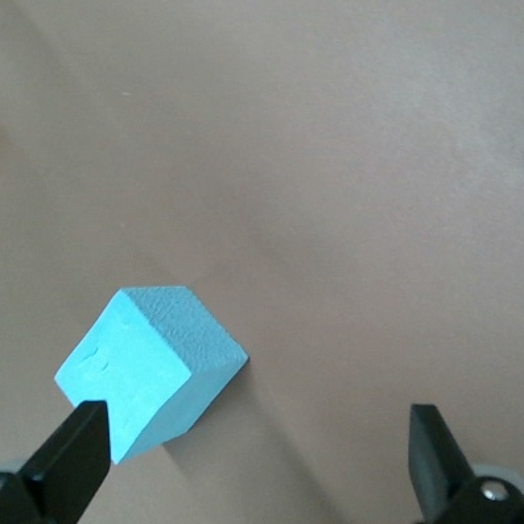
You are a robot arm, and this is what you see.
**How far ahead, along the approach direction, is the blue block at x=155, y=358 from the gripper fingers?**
8.0 centimeters ahead.

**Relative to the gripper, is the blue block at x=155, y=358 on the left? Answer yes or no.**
yes

